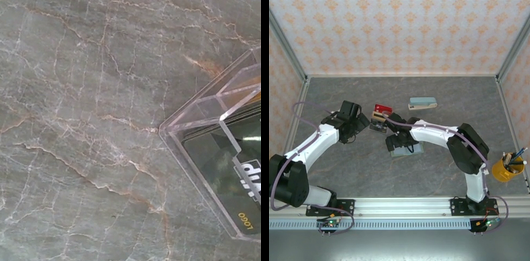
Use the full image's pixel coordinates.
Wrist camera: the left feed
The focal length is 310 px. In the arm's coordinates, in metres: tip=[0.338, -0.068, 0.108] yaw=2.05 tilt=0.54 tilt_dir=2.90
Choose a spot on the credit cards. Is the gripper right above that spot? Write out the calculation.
Credit cards: pixel (251, 176)
Spot straight below the gripper: (67, 171)
Error right in the image ~ 0.107 m
Error up in the image ~ -0.006 m
Image right, in the arm's axes = (cos(yaw), sin(yaw)) = (cos(2.05), sin(2.05)) = (-0.461, 0.887)
Image up, in the arm's axes = (-sin(yaw), cos(yaw)) = (-0.887, -0.461)
Move = error right * image right + error up * image up = 0.107 * (-0.461, 0.887) + (-0.006) * (-0.887, -0.461) = (-0.044, 0.098) m
New position = tip + move = (0.338, -0.068) + (-0.044, 0.098) = (0.294, 0.030) m
Length of the move = sqrt((-0.044)**2 + 0.098**2) = 0.107 m
Lined up (within 0.02 m)? 0.107 >= 0.02, so no
